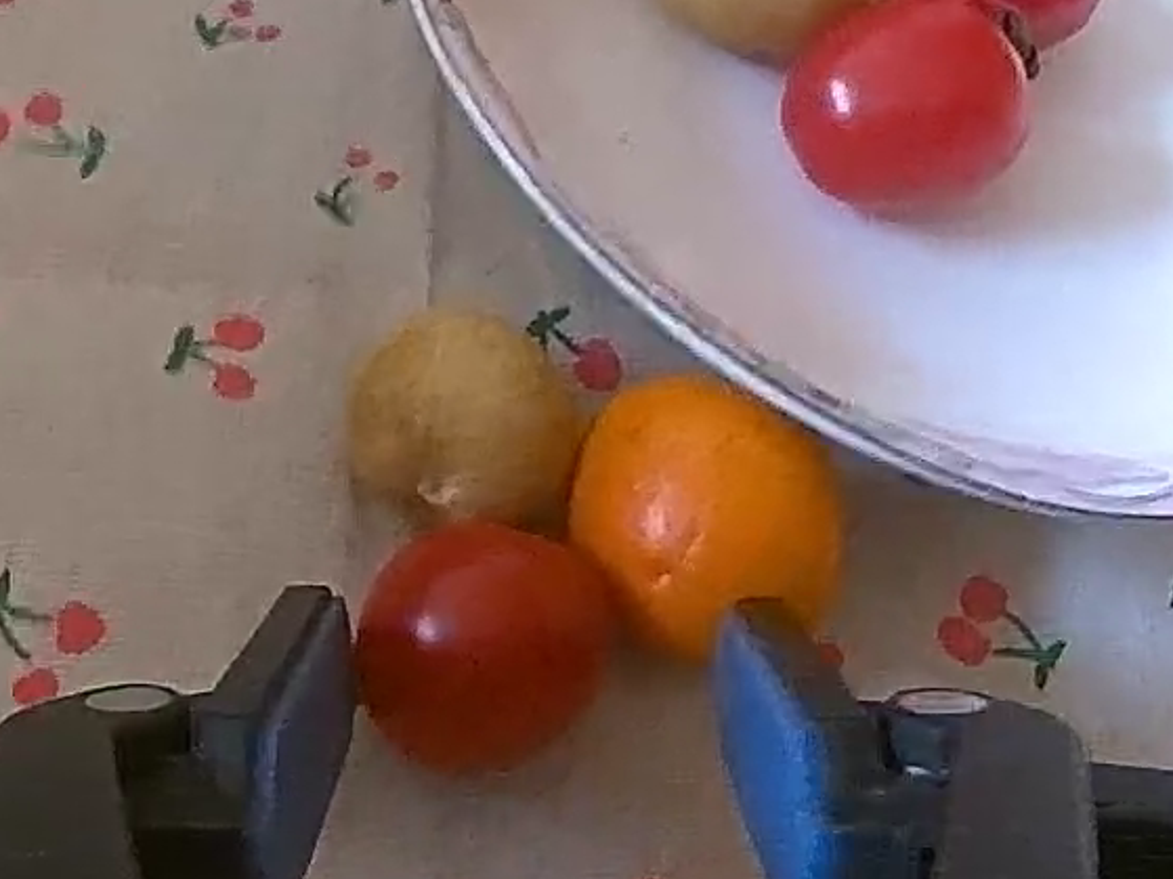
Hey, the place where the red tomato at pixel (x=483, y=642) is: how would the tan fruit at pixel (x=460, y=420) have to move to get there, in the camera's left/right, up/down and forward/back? 3 mm to the right / 21 mm down / 18 mm back
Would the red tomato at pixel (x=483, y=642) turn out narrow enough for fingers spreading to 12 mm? no
